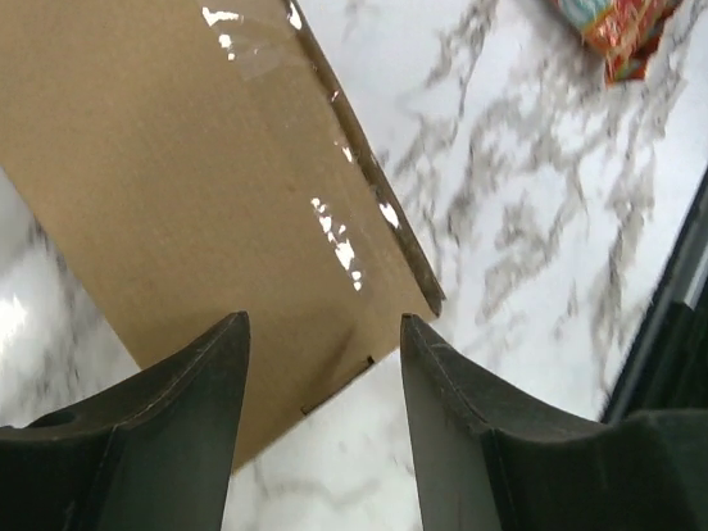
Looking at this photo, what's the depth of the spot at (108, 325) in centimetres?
about 18.3 centimetres
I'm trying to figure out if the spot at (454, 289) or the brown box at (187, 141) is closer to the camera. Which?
the brown box at (187, 141)
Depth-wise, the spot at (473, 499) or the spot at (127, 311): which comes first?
the spot at (473, 499)
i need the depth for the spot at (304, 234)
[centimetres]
about 15.6 centimetres
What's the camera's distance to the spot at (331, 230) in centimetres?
about 16.0 centimetres
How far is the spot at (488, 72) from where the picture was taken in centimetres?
about 26.0 centimetres
